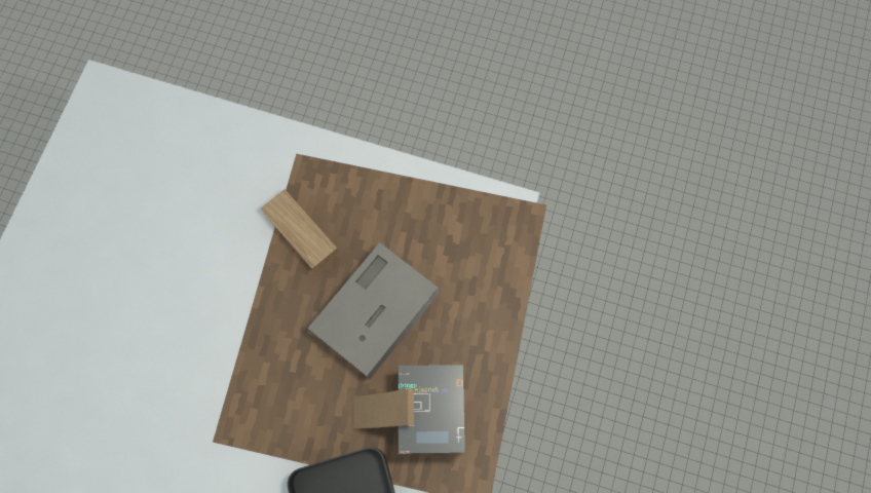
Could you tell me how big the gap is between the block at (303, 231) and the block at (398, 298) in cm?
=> ~4.8 cm.
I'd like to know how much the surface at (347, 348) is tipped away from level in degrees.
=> ~0°.
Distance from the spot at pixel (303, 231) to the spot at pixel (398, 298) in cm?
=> ~17.4 cm.
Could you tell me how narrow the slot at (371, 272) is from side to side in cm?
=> ~1.9 cm.
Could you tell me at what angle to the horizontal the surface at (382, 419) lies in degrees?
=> ~56°.
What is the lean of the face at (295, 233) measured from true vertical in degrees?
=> ~90°.
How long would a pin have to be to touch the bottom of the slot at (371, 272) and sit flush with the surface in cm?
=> ~1.2 cm.
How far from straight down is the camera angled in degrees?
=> ~15°.
